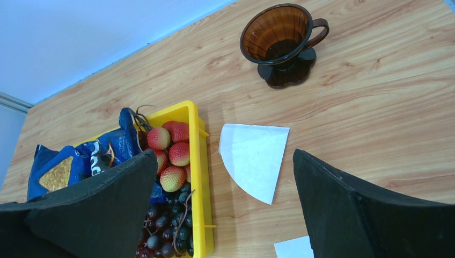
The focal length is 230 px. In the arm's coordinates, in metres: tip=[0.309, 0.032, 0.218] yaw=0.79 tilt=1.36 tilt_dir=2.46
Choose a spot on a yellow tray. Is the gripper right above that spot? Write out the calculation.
Yellow tray: pixel (181, 112)
Spot straight below the gripper: (287, 200)
Error right in the image ~ -0.150 m
Error up in the image ~ 0.147 m
Image right, in the arm's axes = (cos(yaw), sin(yaw)) = (cos(0.79), sin(0.79)) = (0.704, 0.710)
Image up, in the arm's axes = (-sin(yaw), cos(yaw)) = (-0.710, 0.704)
Move = error right * image right + error up * image up = -0.150 * (0.704, 0.710) + 0.147 * (-0.710, 0.704) = (-0.210, -0.003) m
Target = tip + move = (0.309, 0.032) + (-0.210, -0.003) = (0.099, 0.029) m
Length of the move = sqrt((-0.210)**2 + (-0.003)**2) = 0.210 m
Lined up (within 0.02 m)? 0.210 >= 0.02, so no
